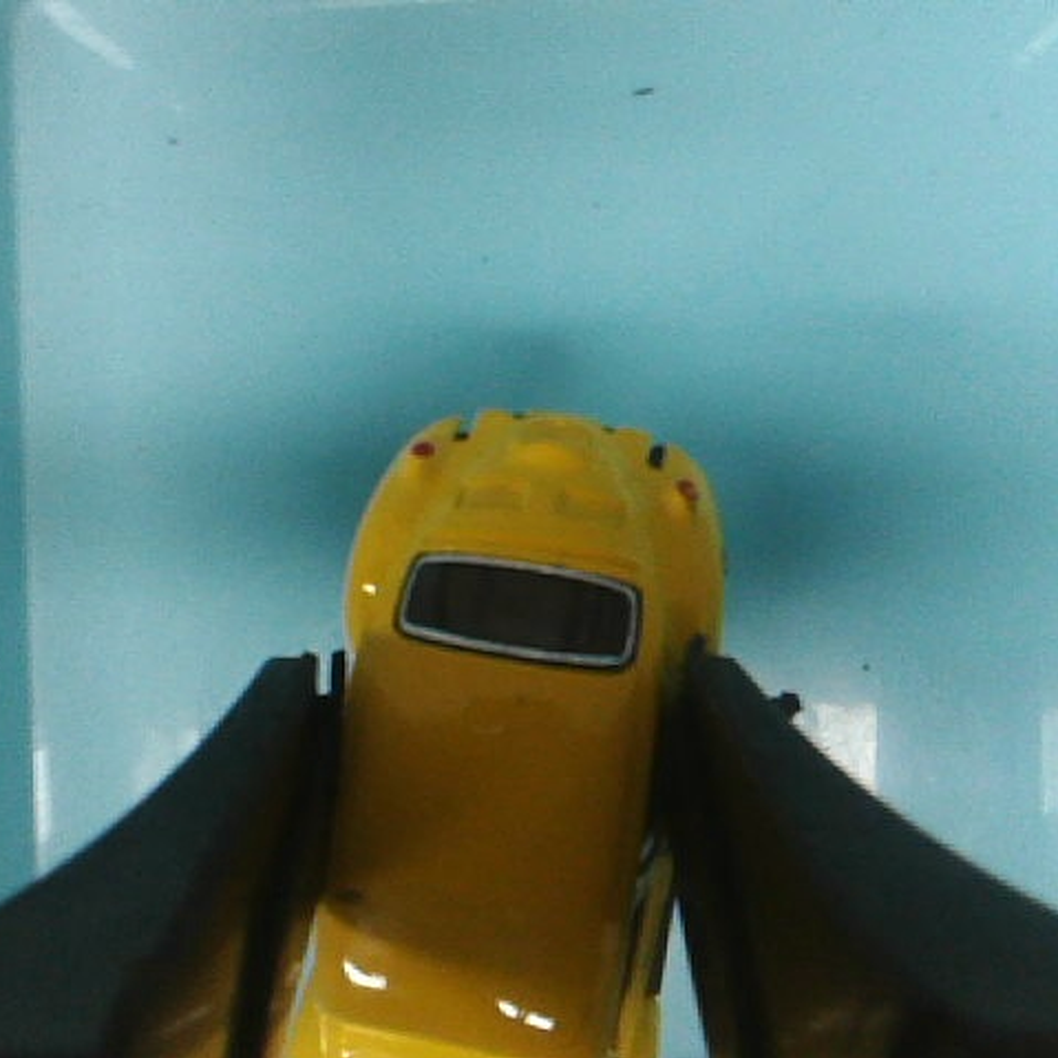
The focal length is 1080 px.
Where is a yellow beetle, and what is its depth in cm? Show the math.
Location: (535, 575)
Endpoints: (345, 725), (649, 770)
Size in the image = √((649 - 345)² + (770 - 725)²) = 307 px
True size ≈ 3.2 cm
Depth = focal length · true size / size in the image = 1080 · 3.2 / 307 = 11.3 cm
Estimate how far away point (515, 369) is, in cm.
19.7
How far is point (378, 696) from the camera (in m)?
0.112
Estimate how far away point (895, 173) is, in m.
0.193
